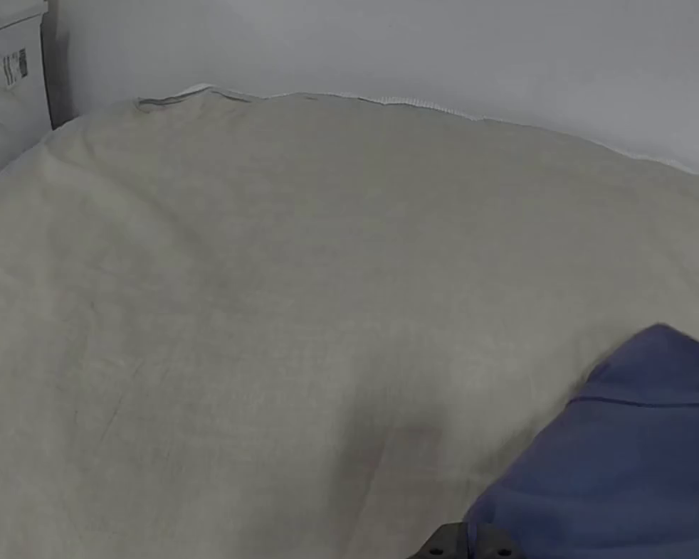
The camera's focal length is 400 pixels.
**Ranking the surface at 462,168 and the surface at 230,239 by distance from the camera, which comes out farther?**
the surface at 462,168

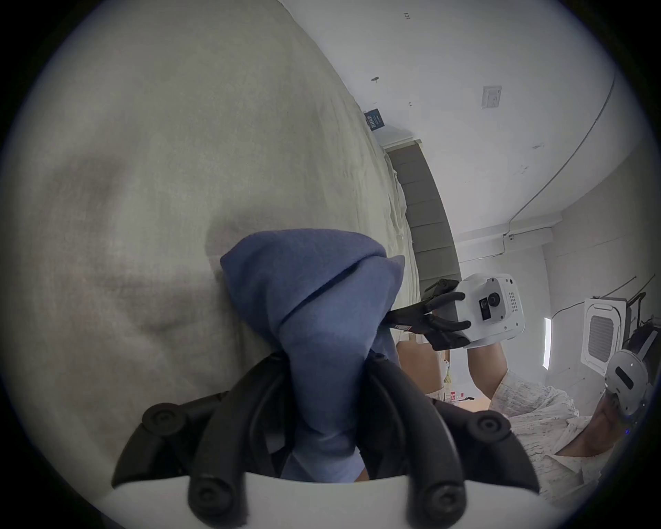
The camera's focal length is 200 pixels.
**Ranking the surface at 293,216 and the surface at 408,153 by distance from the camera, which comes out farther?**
the surface at 408,153

